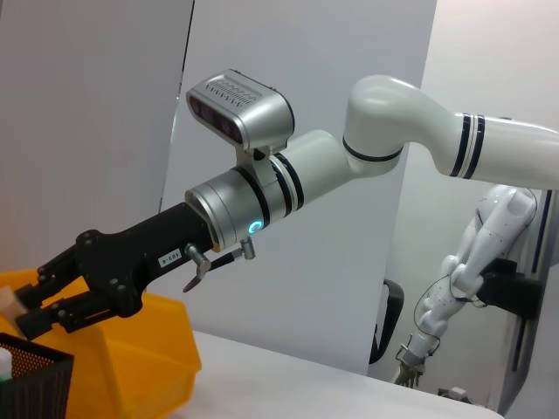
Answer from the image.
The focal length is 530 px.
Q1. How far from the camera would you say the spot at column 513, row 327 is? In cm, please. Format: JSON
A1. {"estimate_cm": 192}

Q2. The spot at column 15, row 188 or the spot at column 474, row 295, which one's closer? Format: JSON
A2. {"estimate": "spot at column 15, row 188"}

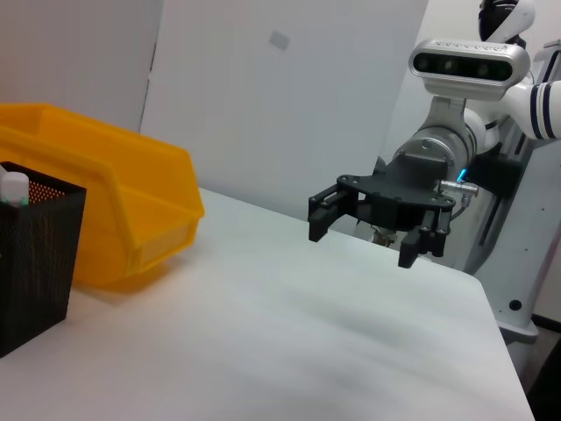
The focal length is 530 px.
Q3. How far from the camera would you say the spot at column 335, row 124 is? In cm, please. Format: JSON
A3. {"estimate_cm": 84}

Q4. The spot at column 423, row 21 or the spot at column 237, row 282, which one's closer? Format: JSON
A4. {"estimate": "spot at column 237, row 282"}

